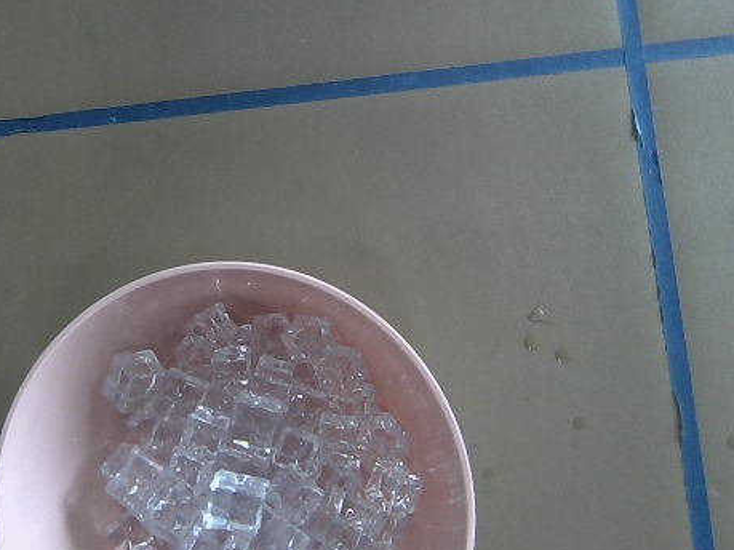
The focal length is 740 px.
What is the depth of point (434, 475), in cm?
33.3
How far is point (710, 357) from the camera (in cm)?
38.7
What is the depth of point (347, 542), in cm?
34.9
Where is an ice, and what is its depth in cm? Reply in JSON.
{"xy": [135, 373], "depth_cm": 37.1}
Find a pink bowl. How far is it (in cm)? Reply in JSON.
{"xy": [48, 501], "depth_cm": 35.2}
